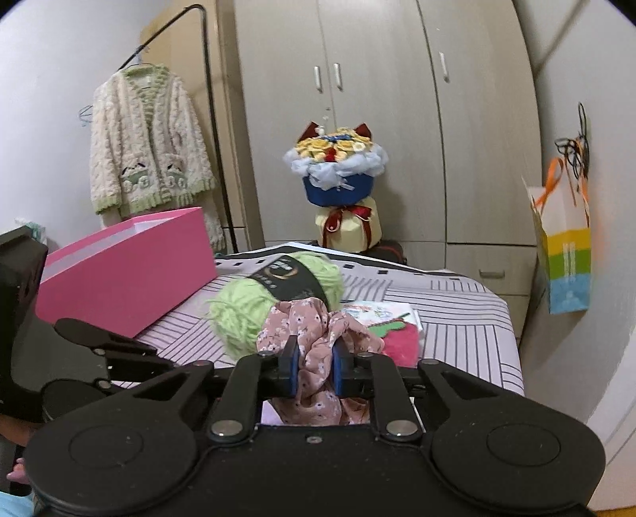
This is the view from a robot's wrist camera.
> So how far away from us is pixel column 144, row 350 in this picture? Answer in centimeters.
19.0 centimeters
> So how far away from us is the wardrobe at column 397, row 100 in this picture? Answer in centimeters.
80.0 centimeters
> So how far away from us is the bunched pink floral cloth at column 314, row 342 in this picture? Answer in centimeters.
13.5 centimeters
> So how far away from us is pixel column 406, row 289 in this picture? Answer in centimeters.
35.5 centimeters
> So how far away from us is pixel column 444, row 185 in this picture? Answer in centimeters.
86.0 centimeters
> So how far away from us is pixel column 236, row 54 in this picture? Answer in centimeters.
109.3 centimeters
